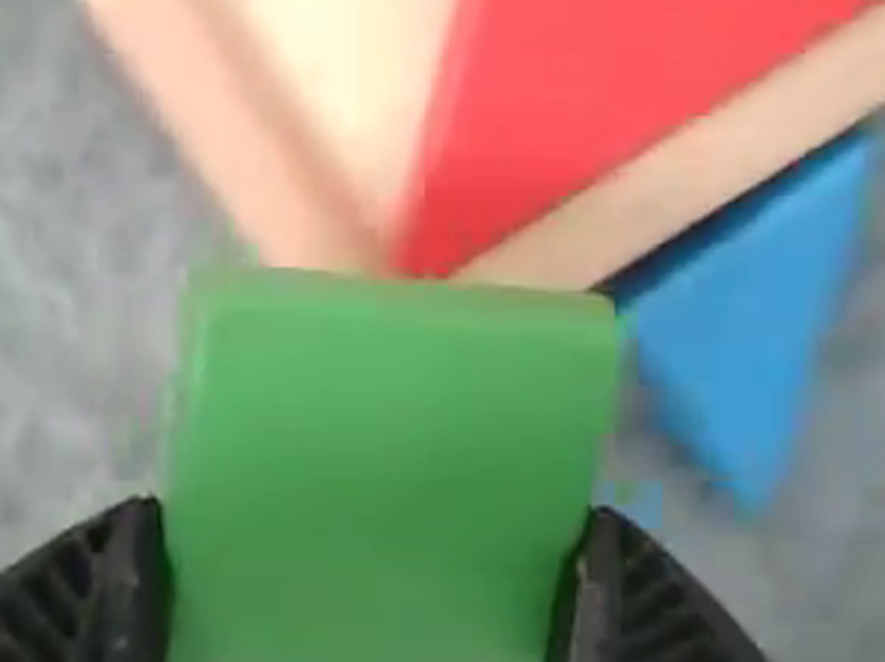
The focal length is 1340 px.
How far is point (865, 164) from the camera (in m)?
0.15
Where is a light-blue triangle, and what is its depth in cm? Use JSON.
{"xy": [729, 310], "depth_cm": 15.7}
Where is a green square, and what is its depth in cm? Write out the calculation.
Position in the image: (384, 443)
Endpoints: (170, 466), (591, 490)
Size in pixels = √((591 − 170)² + (490 − 466)²) = 422 px
True size ≈ 3.9 cm
Distance from the camera = focal length × true size / size in pixels = 1340 × 3.9 / 422 = 12.4 cm
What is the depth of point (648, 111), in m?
0.15
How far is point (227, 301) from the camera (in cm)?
11.9
